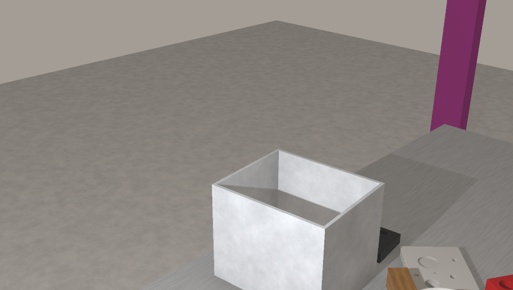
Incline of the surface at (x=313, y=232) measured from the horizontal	90 degrees
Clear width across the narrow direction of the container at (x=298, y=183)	7.3in
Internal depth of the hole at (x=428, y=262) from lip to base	0.2in
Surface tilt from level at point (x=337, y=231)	90 degrees
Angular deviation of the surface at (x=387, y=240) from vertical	90 degrees
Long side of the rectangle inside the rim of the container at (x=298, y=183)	8.8in
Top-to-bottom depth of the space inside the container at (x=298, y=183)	7.4in
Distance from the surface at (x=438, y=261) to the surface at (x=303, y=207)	10.9in
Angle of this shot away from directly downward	66 degrees
